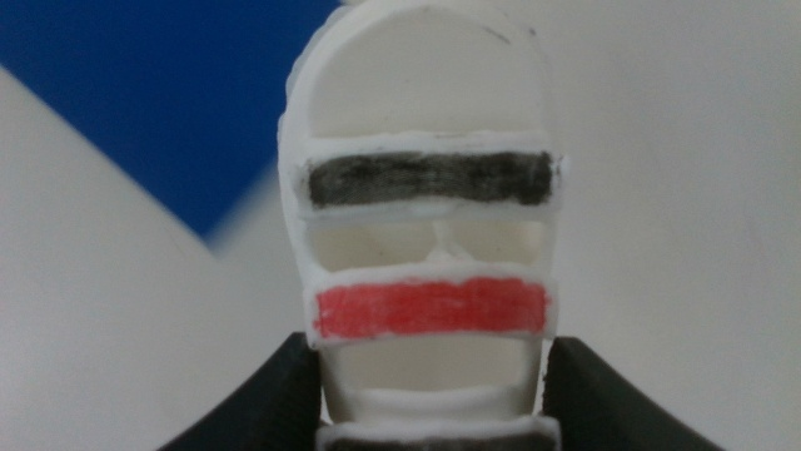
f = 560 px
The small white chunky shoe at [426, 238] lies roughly 4.0 cm from the fingertips.
